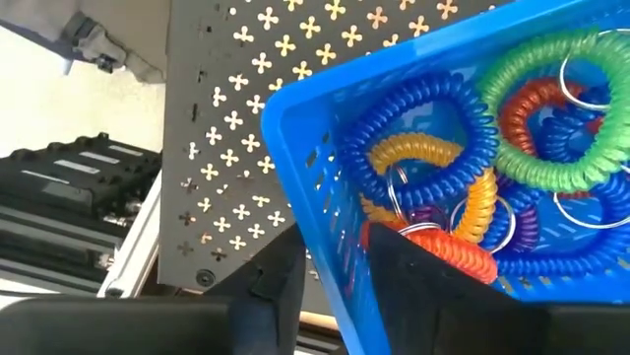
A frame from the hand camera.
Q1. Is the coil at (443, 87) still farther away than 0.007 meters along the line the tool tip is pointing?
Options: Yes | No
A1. Yes

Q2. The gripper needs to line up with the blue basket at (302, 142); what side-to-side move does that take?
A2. 1.3 centimeters to the left

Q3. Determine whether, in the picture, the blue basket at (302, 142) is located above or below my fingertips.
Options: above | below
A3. above

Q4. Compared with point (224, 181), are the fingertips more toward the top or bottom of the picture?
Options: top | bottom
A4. bottom

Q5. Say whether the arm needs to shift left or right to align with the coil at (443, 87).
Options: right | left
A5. right

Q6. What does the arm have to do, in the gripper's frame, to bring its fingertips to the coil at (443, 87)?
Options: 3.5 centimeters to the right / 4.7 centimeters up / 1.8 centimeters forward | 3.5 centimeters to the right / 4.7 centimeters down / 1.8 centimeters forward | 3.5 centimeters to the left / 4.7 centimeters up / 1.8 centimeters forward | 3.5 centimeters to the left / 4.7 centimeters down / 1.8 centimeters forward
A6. 3.5 centimeters to the right / 4.7 centimeters up / 1.8 centimeters forward

